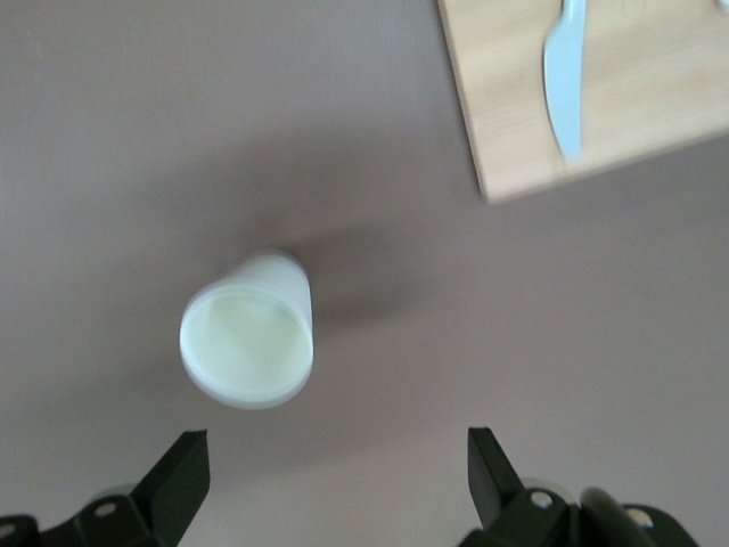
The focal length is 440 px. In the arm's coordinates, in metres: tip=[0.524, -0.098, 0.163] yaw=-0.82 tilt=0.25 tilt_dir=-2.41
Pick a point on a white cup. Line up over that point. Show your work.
White cup: at (246, 341)
Going straight down, the gripper lands at: (350, 275)
Offset right in the picture ≈ -0.071 m
Offset up in the picture ≈ -0.035 m
Picture right, in the arm's axes = (cos(yaw), sin(yaw)) = (cos(-0.82), sin(-0.82)) = (0.682, -0.731)
Picture up, in the arm's axes = (-sin(yaw), cos(yaw)) = (0.731, 0.682)
Move = offset right * picture right + offset up * picture up = -0.071 * (0.682, -0.731) + (-0.035) * (0.731, 0.682) = (-0.074, 0.028) m
Goal = tip + move = (0.524, -0.098) + (-0.074, 0.028) = (0.450, -0.070) m
Distance to move = sqrt((-0.074)^2 + 0.028^2) = 0.079 m
Lined up to begin with (within 0.02 m)? 0.079 >= 0.02, so no
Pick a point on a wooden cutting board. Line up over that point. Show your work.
Wooden cutting board: at (656, 54)
Going straight down, the gripper lands at: (350, 275)
Offset right in the picture ≈ 0.185 m
Offset up in the picture ≈ 0.144 m
Picture right, in the arm's axes = (cos(yaw), sin(yaw)) = (cos(-0.82), sin(-0.82)) = (0.682, -0.731)
Picture up, in the arm's axes = (-sin(yaw), cos(yaw)) = (0.731, 0.682)
Move = offset right * picture right + offset up * picture up = 0.185 * (0.682, -0.731) + 0.144 * (0.731, 0.682) = (0.231, -0.037) m
Goal = tip + move = (0.524, -0.098) + (0.231, -0.037) = (0.755, -0.135) m
Distance to move = sqrt(0.231^2 + (-0.037)^2) = 0.234 m
Lined up to begin with (within 0.02 m)? 0.234 >= 0.02, so no
